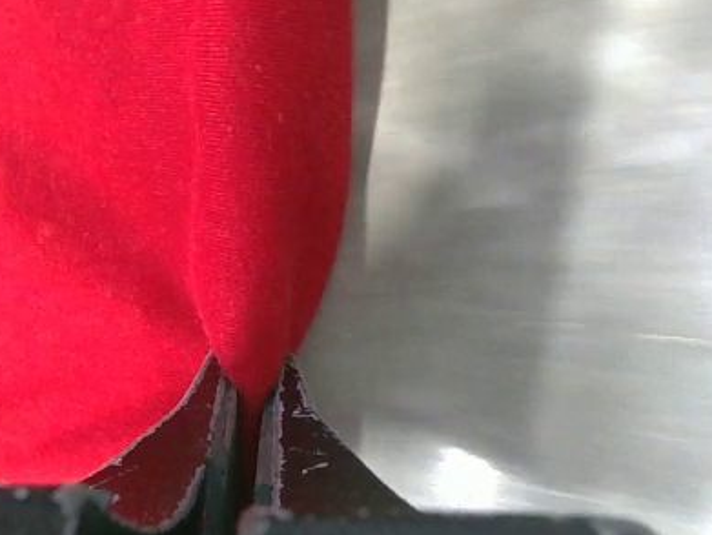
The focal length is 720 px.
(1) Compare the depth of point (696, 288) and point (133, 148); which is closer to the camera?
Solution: point (696, 288)
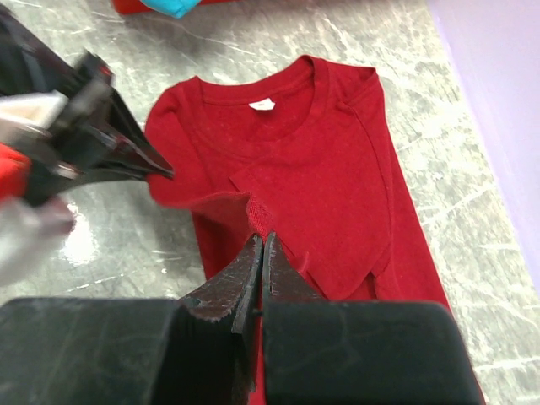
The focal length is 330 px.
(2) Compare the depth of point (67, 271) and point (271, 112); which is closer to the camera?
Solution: point (67, 271)
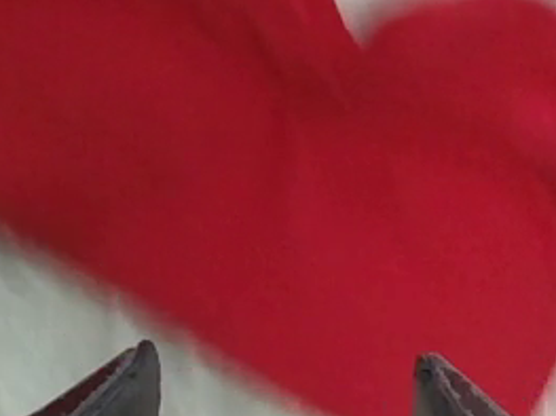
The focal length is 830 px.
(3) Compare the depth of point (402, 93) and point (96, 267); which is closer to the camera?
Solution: point (96, 267)
